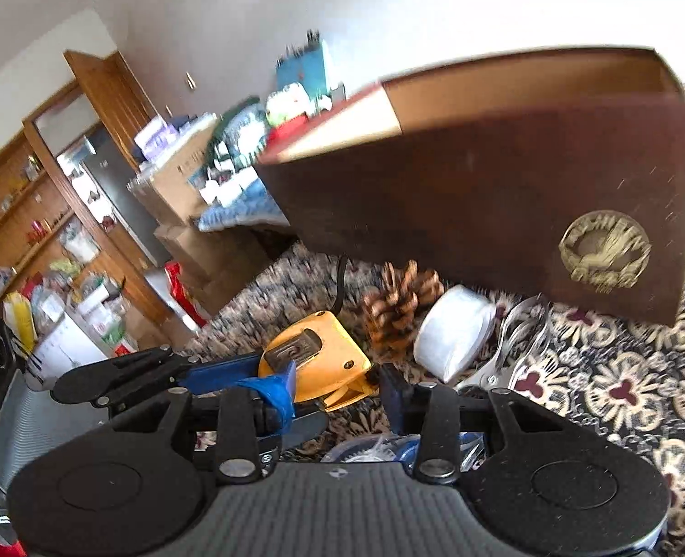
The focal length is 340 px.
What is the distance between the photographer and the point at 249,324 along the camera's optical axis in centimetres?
31.4

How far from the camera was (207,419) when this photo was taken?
0.081m

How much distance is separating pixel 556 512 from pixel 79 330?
6.066 ft

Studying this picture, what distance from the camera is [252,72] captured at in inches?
44.12

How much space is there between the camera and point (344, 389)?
142 millimetres

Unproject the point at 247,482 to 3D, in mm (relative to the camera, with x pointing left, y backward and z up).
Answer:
(17, -50, -36)

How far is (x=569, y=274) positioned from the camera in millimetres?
145

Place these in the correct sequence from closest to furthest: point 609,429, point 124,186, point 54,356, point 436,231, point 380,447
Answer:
point 609,429, point 380,447, point 436,231, point 54,356, point 124,186

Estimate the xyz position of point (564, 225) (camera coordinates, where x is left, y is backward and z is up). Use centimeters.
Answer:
(-9.8, -12.7, 2.4)

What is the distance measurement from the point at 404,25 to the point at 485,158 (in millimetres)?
773

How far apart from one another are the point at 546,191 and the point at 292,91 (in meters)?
0.899

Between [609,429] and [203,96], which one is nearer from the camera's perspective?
[609,429]

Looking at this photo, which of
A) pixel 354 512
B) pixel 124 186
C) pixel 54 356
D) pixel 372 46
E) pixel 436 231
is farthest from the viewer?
pixel 124 186

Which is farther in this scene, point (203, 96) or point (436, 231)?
point (203, 96)

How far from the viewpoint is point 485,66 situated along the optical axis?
269 millimetres

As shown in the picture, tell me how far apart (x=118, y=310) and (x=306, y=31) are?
1.897m

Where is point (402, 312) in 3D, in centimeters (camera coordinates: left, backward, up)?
(-3.3, -18.6, -1.9)

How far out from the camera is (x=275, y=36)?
2.992ft

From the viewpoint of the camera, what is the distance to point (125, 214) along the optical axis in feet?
11.097

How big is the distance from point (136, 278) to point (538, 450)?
2731 mm

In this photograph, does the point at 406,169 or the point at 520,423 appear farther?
the point at 406,169

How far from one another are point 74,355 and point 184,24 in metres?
1.672

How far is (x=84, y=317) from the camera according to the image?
162.1 cm
